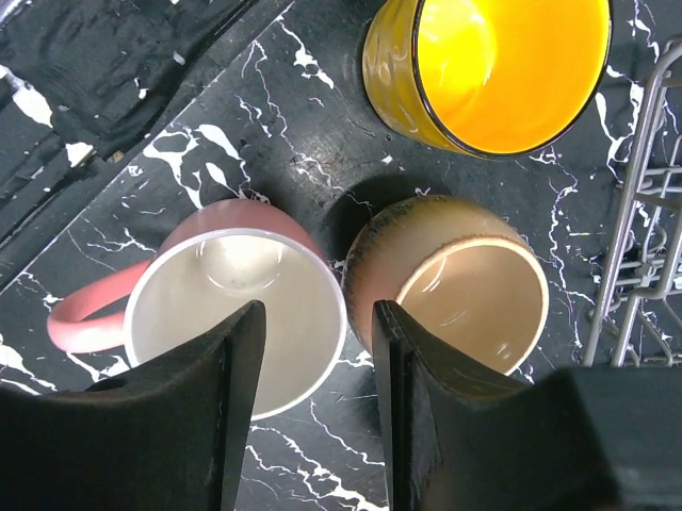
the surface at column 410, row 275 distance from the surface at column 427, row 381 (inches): 4.2
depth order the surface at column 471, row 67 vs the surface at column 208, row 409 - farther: surface at column 471, row 67
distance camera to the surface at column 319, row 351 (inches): 6.9
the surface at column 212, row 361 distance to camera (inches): 3.4
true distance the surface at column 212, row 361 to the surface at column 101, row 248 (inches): 7.3
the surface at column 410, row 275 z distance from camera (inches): 7.1
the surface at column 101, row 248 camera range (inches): 9.2
